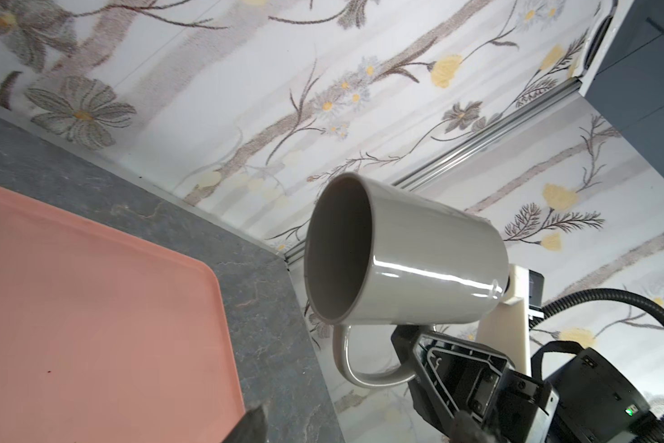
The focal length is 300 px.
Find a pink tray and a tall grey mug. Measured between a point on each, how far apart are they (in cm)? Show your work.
Pink tray: pixel (78, 384), depth ≈ 27.7 cm
Tall grey mug: pixel (406, 260), depth ≈ 15.9 cm
Difference across the image ≈ 30.4 cm
Depth difference = 27.7 - 15.9 = 11.8 cm
Distance = sqrt(difference across the image^2 + depth difference^2) = sqrt(30.4^2 + 11.8^2) = 32.6 cm
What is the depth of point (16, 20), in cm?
31.5
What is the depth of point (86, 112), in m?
0.408
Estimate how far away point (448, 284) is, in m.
0.175
